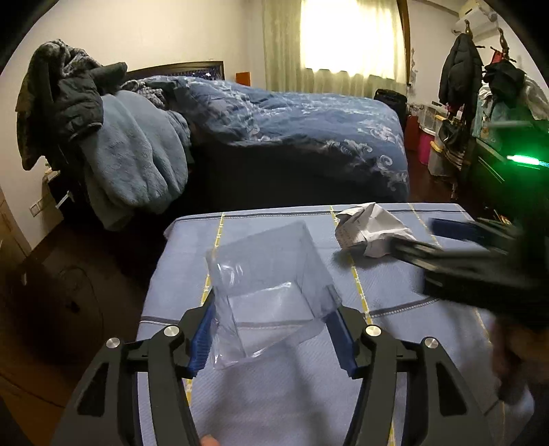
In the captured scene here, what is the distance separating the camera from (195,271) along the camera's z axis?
0.224 metres

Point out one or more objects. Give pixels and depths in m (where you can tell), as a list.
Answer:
- blue-quilted bed [295, 137]: 0.481 m
- clear plastic wrapper [267, 285]

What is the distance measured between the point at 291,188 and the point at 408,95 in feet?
9.383

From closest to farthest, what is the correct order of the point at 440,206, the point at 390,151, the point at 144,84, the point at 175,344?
the point at 175,344, the point at 440,206, the point at 390,151, the point at 144,84

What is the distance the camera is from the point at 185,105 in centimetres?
53.5

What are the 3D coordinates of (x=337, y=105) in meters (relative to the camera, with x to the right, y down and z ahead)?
(0.297, -0.581, 0.777)

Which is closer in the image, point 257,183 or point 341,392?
point 341,392

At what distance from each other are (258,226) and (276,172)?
0.305 m

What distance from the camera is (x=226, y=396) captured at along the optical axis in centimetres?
12.6

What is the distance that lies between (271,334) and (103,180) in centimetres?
44.1

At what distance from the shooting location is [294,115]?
1.865 ft

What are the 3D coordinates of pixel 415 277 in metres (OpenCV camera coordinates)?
(0.172, 0.050, 0.203)

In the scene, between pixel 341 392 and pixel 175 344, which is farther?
pixel 341 392

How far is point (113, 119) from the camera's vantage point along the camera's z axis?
32.7cm

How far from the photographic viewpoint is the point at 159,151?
450 mm

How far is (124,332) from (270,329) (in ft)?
2.614

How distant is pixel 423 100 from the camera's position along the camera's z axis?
5.890ft

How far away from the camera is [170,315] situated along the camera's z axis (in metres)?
0.180
